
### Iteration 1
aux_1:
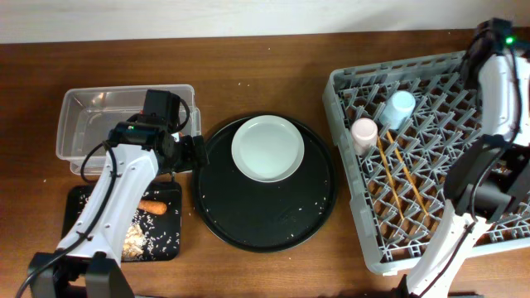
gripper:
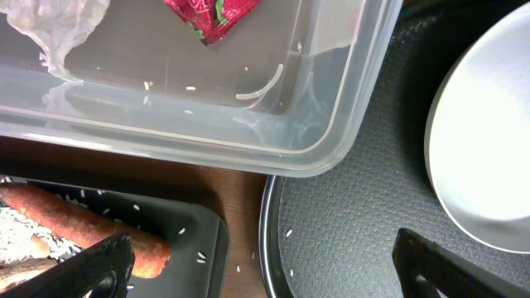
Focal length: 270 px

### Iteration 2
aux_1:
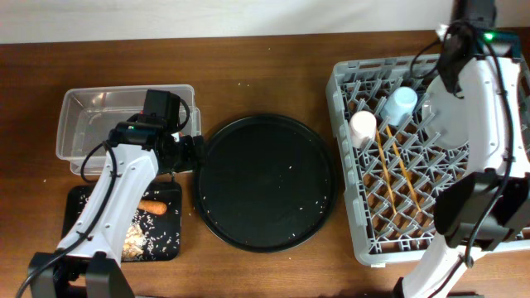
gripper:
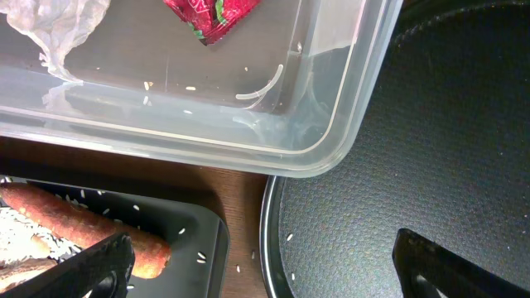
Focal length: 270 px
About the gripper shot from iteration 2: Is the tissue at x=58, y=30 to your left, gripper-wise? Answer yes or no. yes
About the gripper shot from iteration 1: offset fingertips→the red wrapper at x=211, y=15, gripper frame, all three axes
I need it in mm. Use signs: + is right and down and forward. (-33, -74, 114)
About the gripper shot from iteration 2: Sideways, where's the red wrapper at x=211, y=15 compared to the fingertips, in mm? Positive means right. -33
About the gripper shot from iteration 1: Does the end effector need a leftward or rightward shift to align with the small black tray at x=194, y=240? left
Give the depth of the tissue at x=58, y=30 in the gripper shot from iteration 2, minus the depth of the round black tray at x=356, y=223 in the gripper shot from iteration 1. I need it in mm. -58
